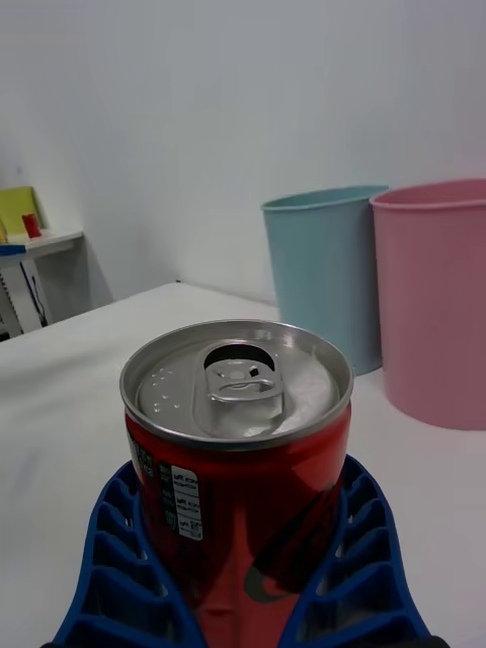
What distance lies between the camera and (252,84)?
2.132ft

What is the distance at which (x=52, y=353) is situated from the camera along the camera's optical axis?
75.8cm

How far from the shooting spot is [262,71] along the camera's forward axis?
624 millimetres

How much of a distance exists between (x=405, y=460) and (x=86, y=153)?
1.348 m

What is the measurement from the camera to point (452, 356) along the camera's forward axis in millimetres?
366

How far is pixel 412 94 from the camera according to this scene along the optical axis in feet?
1.512

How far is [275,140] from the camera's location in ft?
2.139

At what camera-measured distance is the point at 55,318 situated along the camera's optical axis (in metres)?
2.835

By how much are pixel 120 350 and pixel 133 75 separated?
26.48 inches

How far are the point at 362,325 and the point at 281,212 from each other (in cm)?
16.8

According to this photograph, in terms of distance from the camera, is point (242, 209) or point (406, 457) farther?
point (242, 209)

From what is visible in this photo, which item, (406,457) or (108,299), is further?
(108,299)

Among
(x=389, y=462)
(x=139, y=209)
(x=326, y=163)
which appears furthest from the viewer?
(x=139, y=209)

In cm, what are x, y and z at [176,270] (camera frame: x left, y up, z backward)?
(17.1, 15.4, -109.5)

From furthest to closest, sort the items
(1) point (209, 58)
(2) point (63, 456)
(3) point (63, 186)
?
(3) point (63, 186) > (1) point (209, 58) > (2) point (63, 456)

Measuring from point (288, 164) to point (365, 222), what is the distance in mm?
267

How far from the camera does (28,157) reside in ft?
6.213

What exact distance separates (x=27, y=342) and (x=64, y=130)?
3.107 feet

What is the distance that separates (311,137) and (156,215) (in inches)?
22.98

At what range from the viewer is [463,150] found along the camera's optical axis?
17.28 inches

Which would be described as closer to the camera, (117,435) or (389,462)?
(389,462)

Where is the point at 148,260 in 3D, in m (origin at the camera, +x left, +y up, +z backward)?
(0.278, 0.203, -1.222)

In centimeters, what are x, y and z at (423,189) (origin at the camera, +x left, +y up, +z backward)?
(-20.7, 15.4, -44.2)
